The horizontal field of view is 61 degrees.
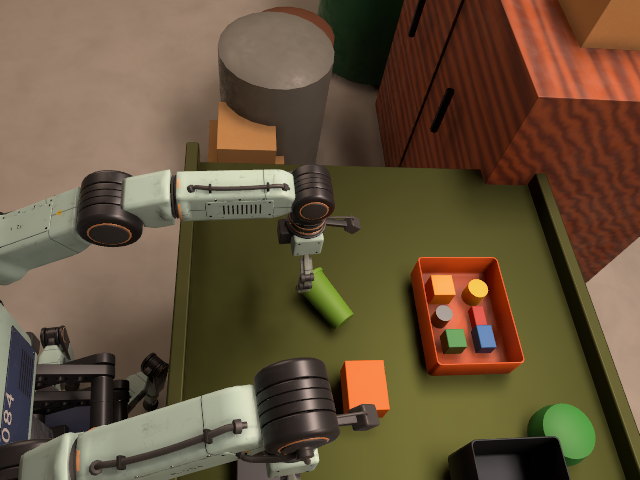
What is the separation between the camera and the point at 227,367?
1.07 meters

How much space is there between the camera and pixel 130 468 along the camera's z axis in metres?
0.49

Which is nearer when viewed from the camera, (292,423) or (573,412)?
(292,423)

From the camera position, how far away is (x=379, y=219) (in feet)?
4.27

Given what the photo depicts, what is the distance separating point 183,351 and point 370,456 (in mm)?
398

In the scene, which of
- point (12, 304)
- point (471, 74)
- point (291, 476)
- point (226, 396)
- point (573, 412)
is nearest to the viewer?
point (226, 396)

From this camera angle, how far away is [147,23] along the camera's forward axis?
105.71 inches

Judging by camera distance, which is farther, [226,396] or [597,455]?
[597,455]

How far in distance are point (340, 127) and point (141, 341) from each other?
4.149 feet

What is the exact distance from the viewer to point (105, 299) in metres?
1.91

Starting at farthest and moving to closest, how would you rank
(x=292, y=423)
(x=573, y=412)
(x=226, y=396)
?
(x=573, y=412) > (x=226, y=396) > (x=292, y=423)

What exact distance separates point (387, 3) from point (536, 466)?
1866mm

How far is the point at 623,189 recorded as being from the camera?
1.46 metres

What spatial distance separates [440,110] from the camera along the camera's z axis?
5.199 ft

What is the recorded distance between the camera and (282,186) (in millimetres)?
839

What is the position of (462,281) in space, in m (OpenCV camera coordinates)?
(0.321, 0.094, 1.236)

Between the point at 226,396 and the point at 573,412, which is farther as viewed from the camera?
the point at 573,412

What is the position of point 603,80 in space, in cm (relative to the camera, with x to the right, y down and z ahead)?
(62.3, -35.0, 120.5)

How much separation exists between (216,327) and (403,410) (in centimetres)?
40.5

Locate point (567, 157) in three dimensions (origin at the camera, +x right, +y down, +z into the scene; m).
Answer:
(0.600, -0.200, 1.331)

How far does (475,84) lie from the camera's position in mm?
1462

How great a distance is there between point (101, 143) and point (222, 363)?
5.007 feet

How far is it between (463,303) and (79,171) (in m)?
1.65
